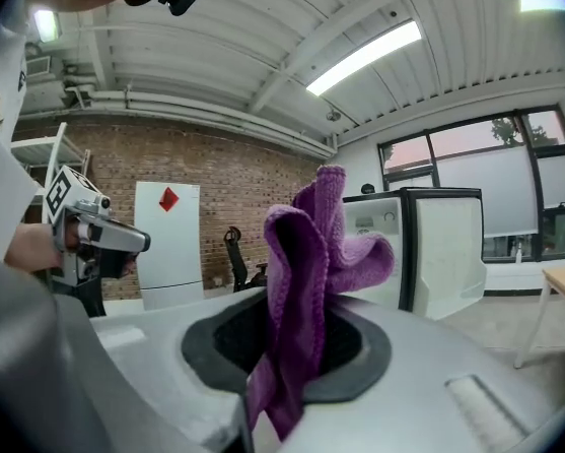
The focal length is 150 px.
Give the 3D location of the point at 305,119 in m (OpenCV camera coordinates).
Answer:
(0.355, -1.654, 2.023)

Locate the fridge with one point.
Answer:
(435,248)

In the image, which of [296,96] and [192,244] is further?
[296,96]

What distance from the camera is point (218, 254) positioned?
176.9 cm

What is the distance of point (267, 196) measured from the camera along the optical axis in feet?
7.090

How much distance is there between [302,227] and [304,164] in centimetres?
278.1

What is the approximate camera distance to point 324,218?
79 mm

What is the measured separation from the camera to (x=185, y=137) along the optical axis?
4.822ft

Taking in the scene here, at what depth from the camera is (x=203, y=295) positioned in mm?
1151

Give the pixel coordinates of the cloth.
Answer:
(307, 299)

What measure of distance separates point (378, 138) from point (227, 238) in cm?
265.3

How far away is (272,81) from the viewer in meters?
1.192

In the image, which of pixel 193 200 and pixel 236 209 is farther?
pixel 236 209

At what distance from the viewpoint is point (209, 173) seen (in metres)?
1.677

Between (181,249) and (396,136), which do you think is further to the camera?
(396,136)

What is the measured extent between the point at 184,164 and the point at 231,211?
2.636 feet

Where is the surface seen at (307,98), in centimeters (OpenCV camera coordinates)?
(31.8, -164.6, 156.5)

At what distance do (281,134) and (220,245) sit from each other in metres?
1.703

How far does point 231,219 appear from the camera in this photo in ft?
6.118
